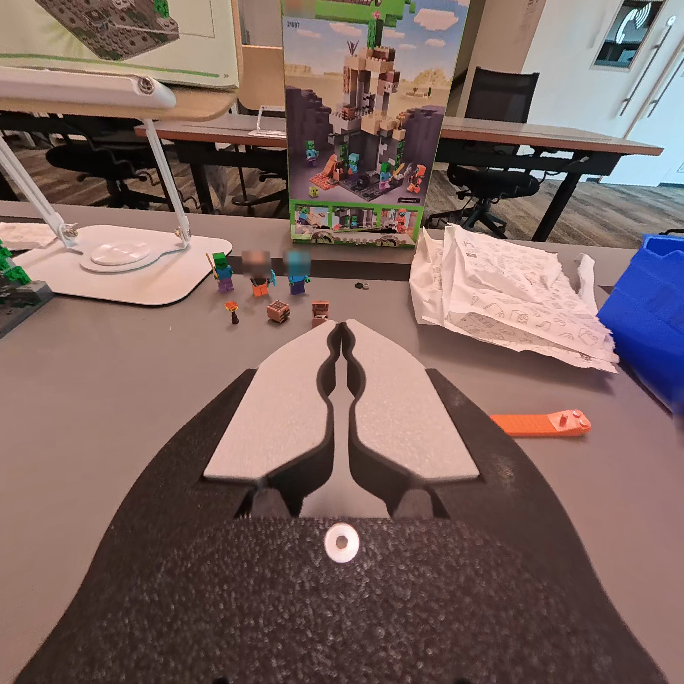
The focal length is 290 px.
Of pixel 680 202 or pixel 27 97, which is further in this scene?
pixel 680 202

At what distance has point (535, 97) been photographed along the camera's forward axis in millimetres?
3506

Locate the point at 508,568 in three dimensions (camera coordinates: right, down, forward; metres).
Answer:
(0.027, 0.037, 0.047)

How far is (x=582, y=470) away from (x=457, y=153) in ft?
5.624

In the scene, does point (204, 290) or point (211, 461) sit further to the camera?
point (204, 290)

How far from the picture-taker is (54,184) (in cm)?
264.3

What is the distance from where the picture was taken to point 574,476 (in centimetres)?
19.3

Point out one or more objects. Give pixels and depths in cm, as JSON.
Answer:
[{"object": "blue bin", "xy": [651, 314], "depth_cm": 26.1}, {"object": "orange brick separator", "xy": [544, 424], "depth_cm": 21.4}]

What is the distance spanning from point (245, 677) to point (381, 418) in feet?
0.171

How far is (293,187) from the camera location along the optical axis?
1.260 feet

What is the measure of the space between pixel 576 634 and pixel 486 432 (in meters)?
0.039

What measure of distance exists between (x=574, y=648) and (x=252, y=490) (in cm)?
5.7

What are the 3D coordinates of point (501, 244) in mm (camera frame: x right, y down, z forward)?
(246, -150, 442)

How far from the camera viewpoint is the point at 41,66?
22.6 cm

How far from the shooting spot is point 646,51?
10.635 feet

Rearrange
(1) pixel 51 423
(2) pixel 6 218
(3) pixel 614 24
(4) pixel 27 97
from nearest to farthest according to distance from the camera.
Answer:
(1) pixel 51 423
(4) pixel 27 97
(2) pixel 6 218
(3) pixel 614 24

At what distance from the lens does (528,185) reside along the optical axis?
179.9cm

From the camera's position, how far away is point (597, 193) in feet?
12.155
